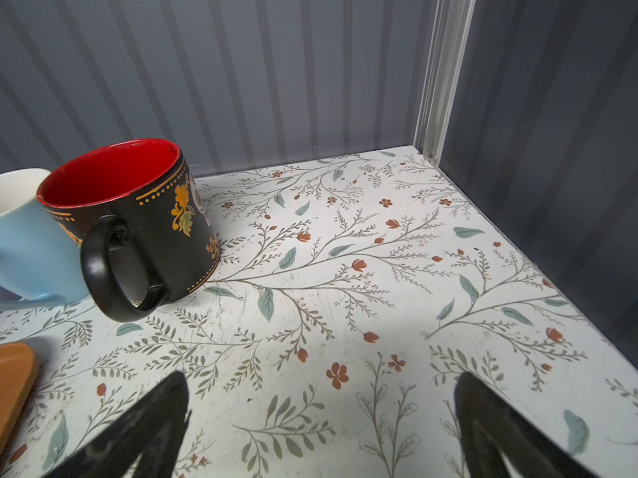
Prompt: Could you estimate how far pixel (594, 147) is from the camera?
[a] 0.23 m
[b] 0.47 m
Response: a

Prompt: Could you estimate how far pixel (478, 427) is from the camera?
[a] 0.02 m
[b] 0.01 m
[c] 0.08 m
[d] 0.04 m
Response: c

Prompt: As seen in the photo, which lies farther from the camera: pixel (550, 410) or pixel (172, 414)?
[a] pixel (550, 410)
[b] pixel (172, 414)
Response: a

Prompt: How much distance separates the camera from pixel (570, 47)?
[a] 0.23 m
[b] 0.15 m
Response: a

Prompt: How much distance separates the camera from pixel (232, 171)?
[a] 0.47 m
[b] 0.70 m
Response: a

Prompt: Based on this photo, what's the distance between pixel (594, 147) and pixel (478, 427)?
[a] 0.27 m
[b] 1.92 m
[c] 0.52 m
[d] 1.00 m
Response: a

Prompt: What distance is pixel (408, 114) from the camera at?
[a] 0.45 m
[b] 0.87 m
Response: a

